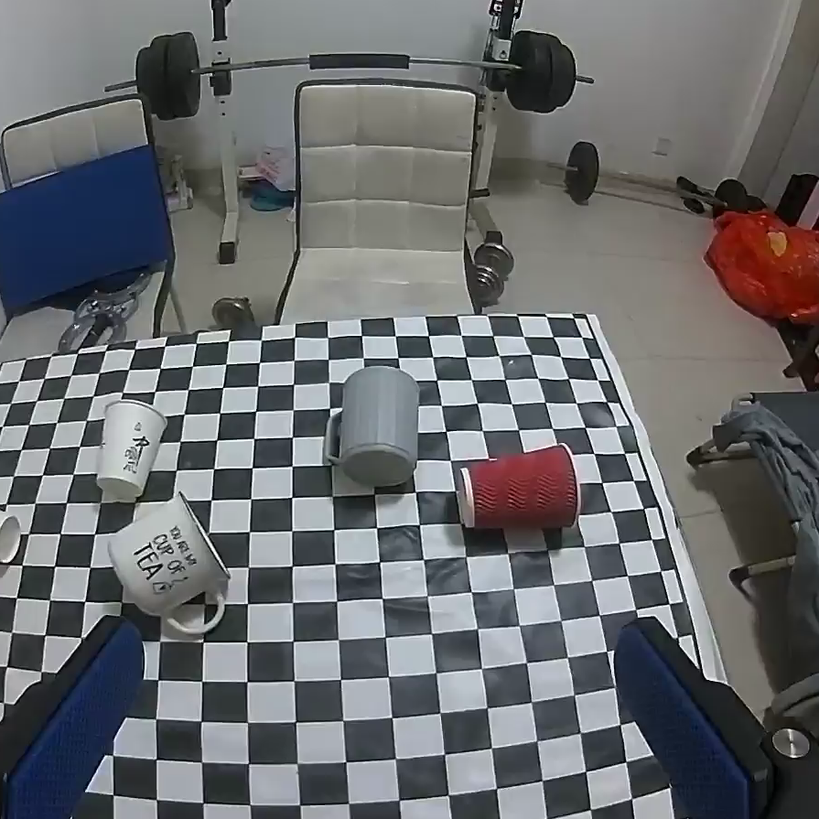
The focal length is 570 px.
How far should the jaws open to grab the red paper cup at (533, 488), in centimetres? 8.0 cm
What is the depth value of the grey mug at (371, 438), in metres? 0.621 m
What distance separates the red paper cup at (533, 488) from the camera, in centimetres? 59.1 cm
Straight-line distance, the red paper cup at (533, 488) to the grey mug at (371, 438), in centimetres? 18.4 cm
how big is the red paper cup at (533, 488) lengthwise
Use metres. 0.133 m
